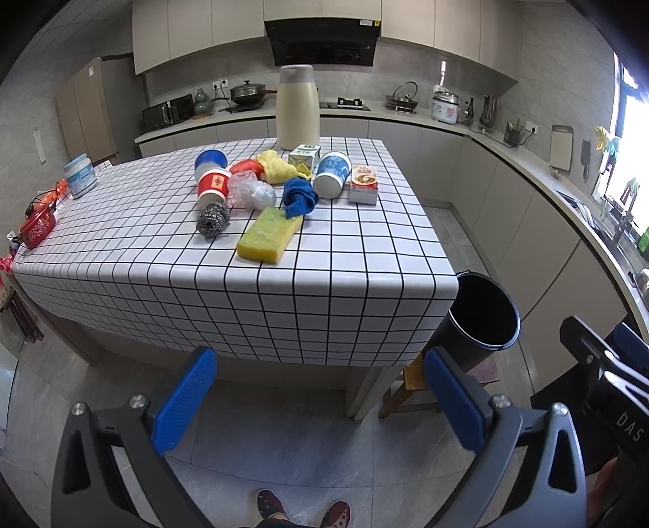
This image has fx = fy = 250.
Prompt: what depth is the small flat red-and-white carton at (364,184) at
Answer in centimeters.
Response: I'd say 42.8 centimeters.

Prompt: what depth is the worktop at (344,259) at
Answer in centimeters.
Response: Roughly 33.1 centimeters from the viewpoint.

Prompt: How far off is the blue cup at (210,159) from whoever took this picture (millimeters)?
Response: 460 millimeters, roughly.

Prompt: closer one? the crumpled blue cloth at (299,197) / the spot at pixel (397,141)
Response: The crumpled blue cloth at (299,197), I think.

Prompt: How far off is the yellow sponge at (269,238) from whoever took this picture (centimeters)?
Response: Maybe 32.6 centimeters.

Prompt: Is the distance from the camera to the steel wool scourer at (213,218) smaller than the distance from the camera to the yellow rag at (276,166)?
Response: Yes

